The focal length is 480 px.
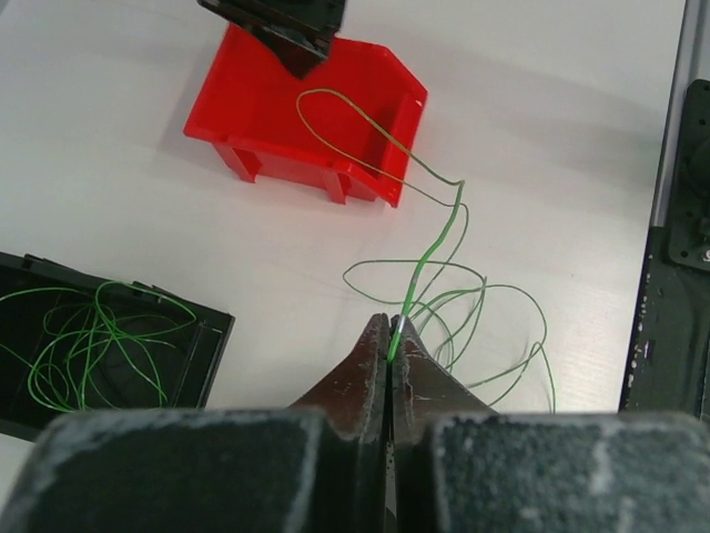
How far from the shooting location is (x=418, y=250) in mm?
437

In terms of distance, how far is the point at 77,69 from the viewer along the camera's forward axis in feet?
1.702

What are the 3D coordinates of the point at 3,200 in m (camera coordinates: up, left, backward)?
(0.063, 0.335, -0.485)

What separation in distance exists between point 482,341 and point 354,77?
0.871ft

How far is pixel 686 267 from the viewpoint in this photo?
40.5cm

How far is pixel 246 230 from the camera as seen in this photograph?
0.456 m

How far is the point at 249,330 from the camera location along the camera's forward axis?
43.1cm

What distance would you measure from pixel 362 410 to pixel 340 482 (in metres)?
0.030

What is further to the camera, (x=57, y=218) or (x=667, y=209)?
(x=57, y=218)

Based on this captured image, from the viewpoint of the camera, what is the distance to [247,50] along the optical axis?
44.7 cm

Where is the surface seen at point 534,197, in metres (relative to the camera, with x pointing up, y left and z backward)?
(0.066, -0.171, -0.441)

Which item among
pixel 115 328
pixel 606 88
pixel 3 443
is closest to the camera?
pixel 115 328

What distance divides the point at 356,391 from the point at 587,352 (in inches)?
14.86

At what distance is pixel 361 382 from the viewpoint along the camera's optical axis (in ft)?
0.298

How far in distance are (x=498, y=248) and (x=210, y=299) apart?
0.874 feet

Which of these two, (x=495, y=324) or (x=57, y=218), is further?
(x=57, y=218)

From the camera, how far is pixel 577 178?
0.442 metres
